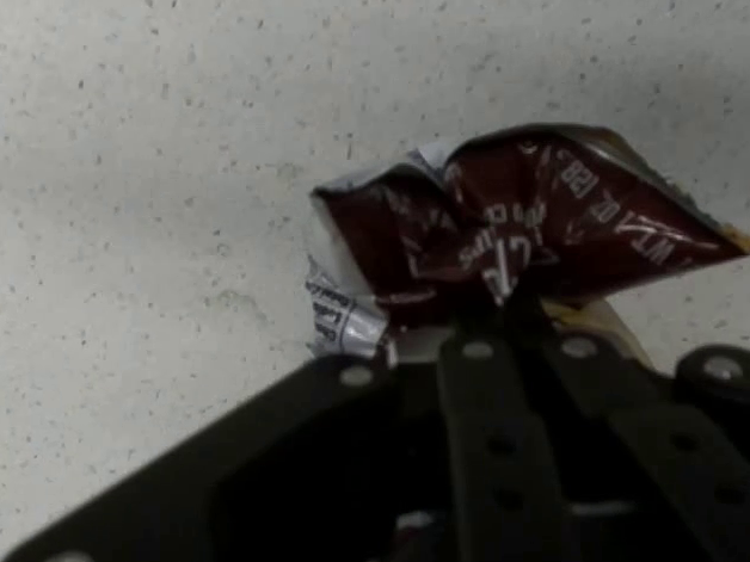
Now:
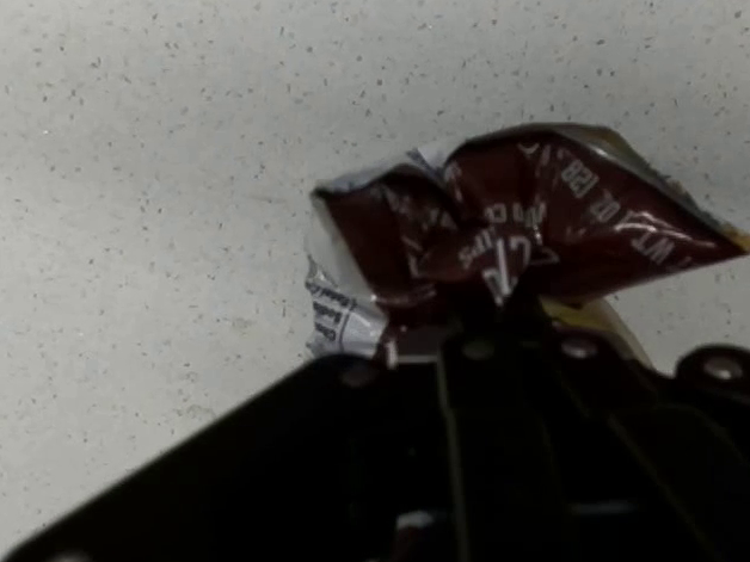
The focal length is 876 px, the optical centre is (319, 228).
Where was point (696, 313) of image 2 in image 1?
out of view
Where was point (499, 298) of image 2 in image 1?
on the gripper
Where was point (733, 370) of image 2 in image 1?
on the gripper
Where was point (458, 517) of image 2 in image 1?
on the gripper
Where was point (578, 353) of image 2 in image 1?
on the gripper
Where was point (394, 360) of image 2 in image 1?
on the gripper
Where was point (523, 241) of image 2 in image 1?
moved
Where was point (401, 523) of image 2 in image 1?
on the gripper
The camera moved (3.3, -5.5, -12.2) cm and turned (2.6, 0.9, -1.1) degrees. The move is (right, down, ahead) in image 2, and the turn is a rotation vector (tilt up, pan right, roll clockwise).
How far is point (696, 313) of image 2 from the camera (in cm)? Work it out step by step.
Match in image 1: out of view, so can't triangulate
Depth by eye ≈ 42.5 cm
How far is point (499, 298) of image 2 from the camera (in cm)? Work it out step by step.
Match in image 1: it moves with the camera, so can't triangulate
Depth by eye ≈ 14.7 cm
